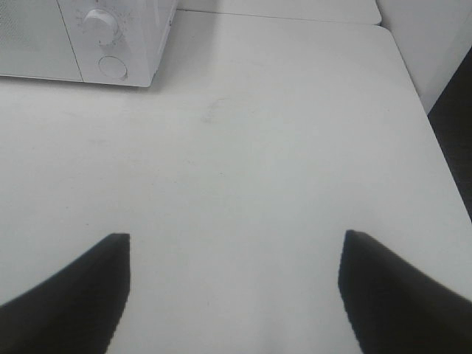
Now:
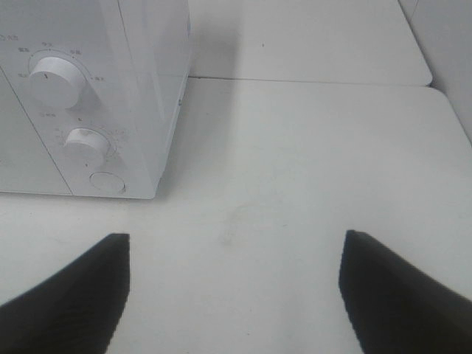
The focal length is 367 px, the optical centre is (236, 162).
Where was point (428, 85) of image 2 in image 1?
[379, 24]
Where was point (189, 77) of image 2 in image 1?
[177, 8]
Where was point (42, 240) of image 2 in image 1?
[58, 114]
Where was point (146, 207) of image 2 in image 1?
[142, 96]
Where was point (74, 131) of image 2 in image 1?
[91, 11]
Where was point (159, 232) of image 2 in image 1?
[154, 112]
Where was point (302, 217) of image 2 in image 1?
[267, 107]
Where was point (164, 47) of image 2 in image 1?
out of view
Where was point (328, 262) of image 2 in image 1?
[286, 134]
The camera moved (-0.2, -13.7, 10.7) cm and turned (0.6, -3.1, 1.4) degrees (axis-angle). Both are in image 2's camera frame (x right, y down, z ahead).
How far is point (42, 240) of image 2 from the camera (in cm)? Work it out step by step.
Match in image 1: (58, 114)
Lens distortion: small
Corrected for the turn = (58, 114) rotated by (-0.6, 3.1, -1.4) degrees = (81, 123)
Shift in y = 123 − 240 = -117 px
Pixels from centre = 123 − 162 = -39 px
Depth = (focal length × move down − pixels from centre × move ahead) ÷ shift = (367 × (-13.7) − (-39) × 10.7) ÷ (-117) = (-5027.9 − (-417.3)) ÷ (-117) = -4610.6 ÷ (-117) = 39.4 cm
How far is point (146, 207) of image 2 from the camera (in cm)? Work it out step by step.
Match in image 1: (142, 96)
Lens distortion: small
Corrected for the turn = (142, 96) rotated by (-0.6, 3.1, -1.4) degrees = (162, 103)
Shift in y = 103 − 207 = -104 px
Pixels from centre = 103 − 162 = -59 px
Depth = (focal length × move down − pixels from centre × move ahead) ÷ shift = (367 × (-13.7) − (-59) × 10.7) ÷ (-104) = (-5027.9 − (-631.3)) ÷ (-104) = -4396.6 ÷ (-104) = 42.3 cm
